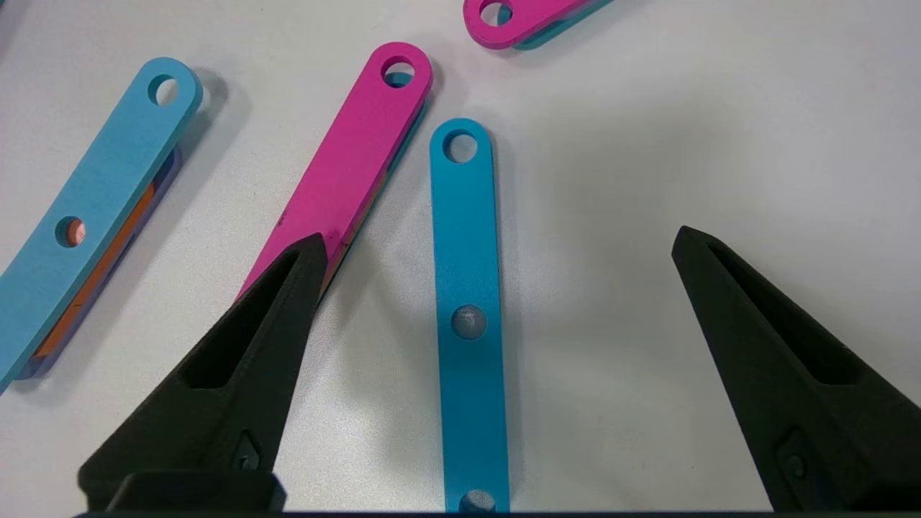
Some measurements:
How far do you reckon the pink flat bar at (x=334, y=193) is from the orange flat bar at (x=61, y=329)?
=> around 3.7 inches
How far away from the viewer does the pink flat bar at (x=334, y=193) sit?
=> around 5.1 inches
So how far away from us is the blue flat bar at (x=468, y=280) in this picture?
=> around 5.2 inches
